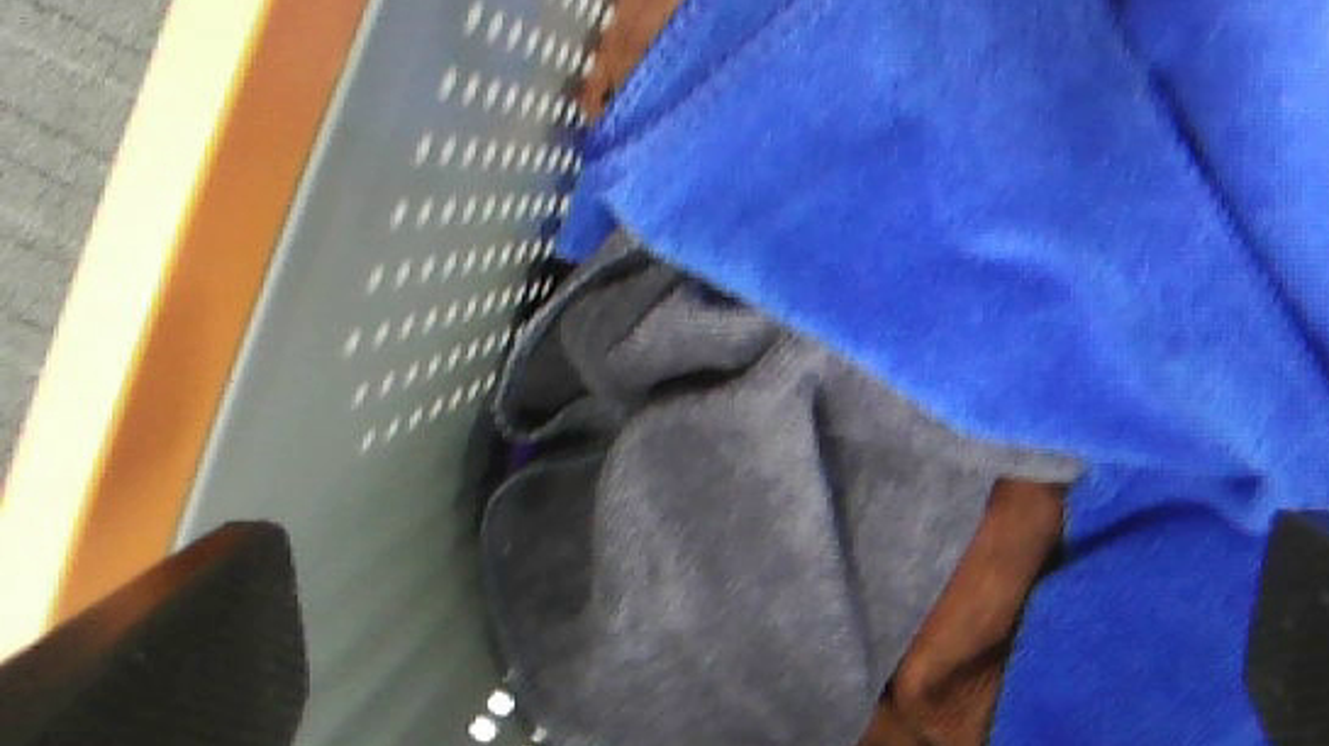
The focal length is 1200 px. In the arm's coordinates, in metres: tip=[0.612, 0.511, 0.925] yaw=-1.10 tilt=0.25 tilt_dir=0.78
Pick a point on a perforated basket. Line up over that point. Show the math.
Perforated basket: pixel (452, 245)
Where the gripper would land: (807, 385)
Error right in the picture ≈ -0.061 m
Error up in the picture ≈ 0.028 m
Picture right, in the arm's axes = (cos(yaw), sin(yaw)) = (cos(-1.10), sin(-1.10)) = (0.454, -0.891)
Picture up, in the arm's axes = (-sin(yaw), cos(yaw)) = (0.891, 0.454)
Move = error right * picture right + error up * picture up = -0.061 * (0.454, -0.891) + 0.028 * (0.891, 0.454) = (-0.003, 0.067) m
New position = tip + move = (0.612, 0.511) + (-0.003, 0.067) = (0.609, 0.578) m
Length of the move = sqrt((-0.003)^2 + 0.067^2) = 0.067 m
Lined up before the move (within 0.02 m)? 0.067 >= 0.02, so no
